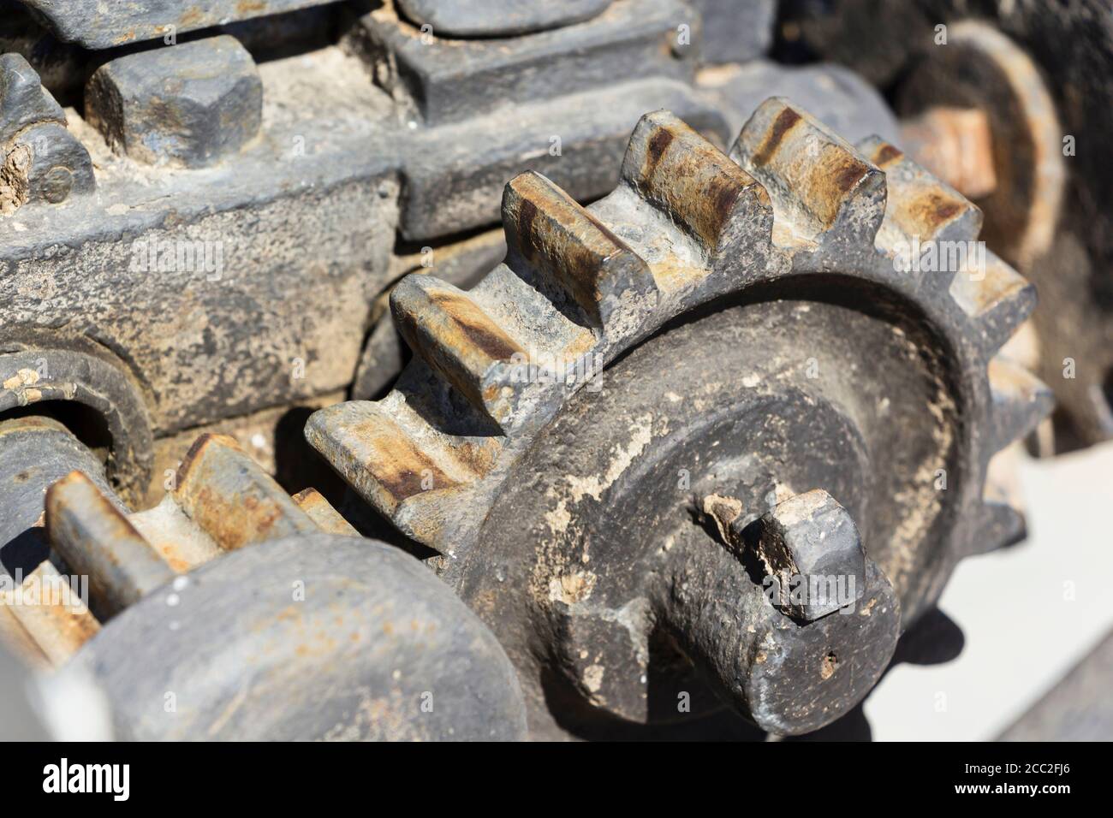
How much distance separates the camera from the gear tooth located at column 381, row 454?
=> 573 millimetres
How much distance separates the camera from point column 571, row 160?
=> 654 millimetres
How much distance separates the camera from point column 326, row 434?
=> 580 millimetres
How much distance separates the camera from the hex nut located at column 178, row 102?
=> 599 millimetres
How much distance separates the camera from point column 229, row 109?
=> 609 millimetres
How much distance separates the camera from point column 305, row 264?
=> 629 millimetres
